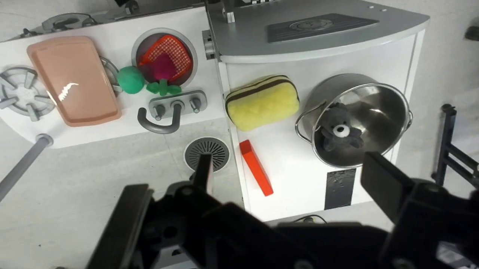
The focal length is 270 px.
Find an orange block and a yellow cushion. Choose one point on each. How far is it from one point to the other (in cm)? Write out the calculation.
Orange block: pixel (256, 168), depth ≈ 38.7 cm
Yellow cushion: pixel (264, 108), depth ≈ 31.5 cm
Offset in the image plane ≈ 7.7 cm
Depth offset = 38.7 - 31.5 = 7.2 cm
Total distance = √(offset in the image plane² + depth offset²) = √(7.7² + 7.2²) = 10.5 cm
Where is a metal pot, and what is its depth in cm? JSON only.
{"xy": [386, 123], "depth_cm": 35.7}
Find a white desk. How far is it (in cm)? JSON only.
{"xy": [295, 161], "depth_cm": 42.8}
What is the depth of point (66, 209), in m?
1.495
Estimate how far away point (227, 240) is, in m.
0.087
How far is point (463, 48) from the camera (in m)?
1.246
